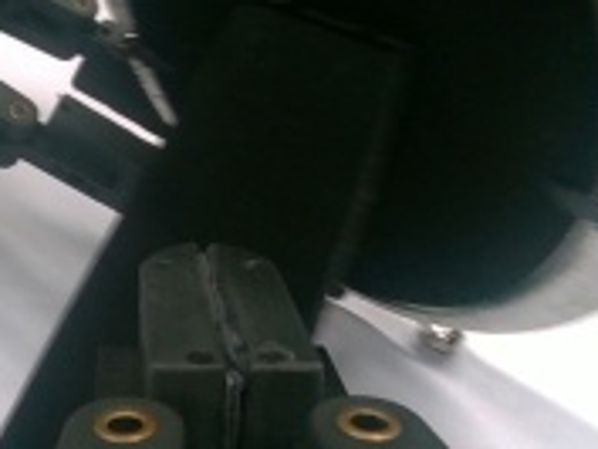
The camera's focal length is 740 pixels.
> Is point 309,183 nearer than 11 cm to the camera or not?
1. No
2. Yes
1
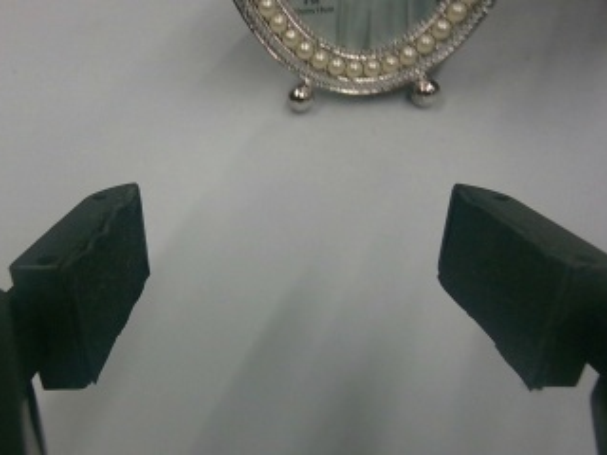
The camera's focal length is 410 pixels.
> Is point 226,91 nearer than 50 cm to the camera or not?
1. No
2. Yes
2
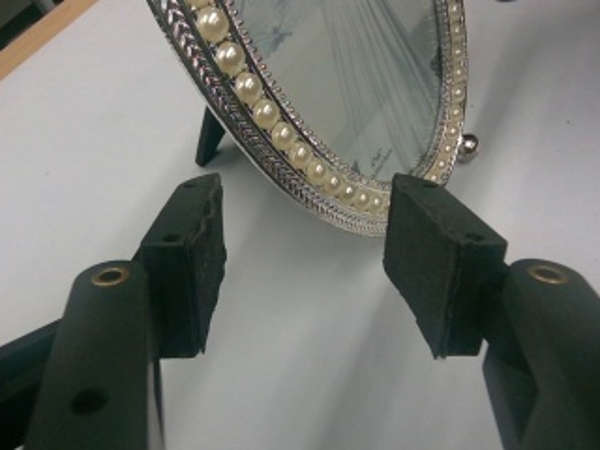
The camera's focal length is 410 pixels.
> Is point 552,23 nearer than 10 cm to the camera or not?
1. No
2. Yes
1
